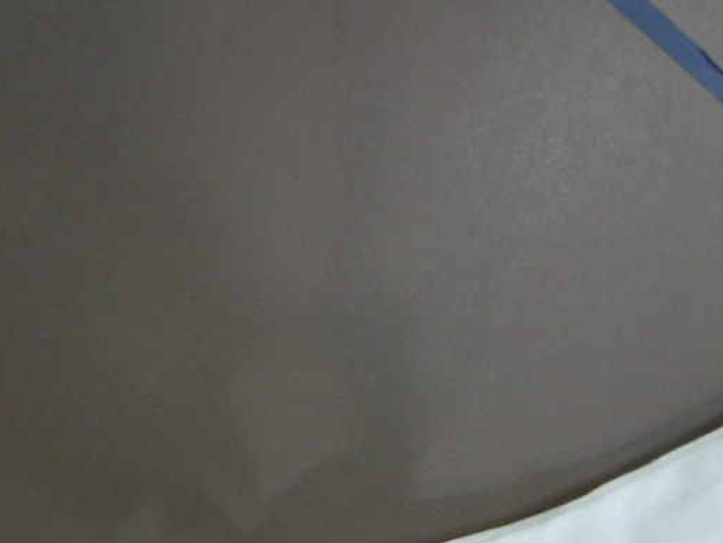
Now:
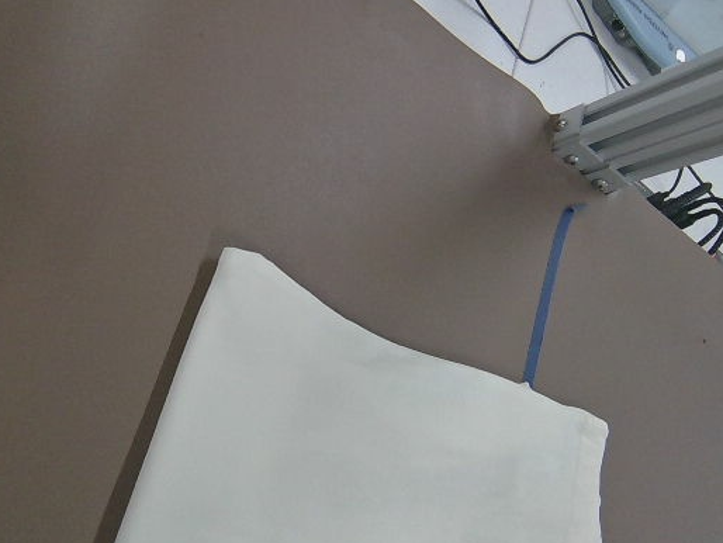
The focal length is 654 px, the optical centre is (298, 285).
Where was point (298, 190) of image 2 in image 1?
out of view
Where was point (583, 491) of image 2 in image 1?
out of view
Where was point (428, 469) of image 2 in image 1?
out of view
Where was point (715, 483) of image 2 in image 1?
out of view
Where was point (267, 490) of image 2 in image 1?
out of view
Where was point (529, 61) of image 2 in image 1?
out of view
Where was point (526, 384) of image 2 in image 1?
out of view
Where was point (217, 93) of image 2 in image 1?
out of view
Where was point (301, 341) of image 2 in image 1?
out of view
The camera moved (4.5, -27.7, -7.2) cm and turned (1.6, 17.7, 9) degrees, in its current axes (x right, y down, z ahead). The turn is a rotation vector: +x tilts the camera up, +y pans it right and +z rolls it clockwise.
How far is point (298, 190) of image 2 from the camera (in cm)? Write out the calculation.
Same point in image 1: out of view, so can't triangulate
Depth by eye ≈ 35.4 cm
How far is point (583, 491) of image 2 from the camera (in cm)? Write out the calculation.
Same point in image 1: out of view, so can't triangulate
Depth by eye ≈ 43.4 cm
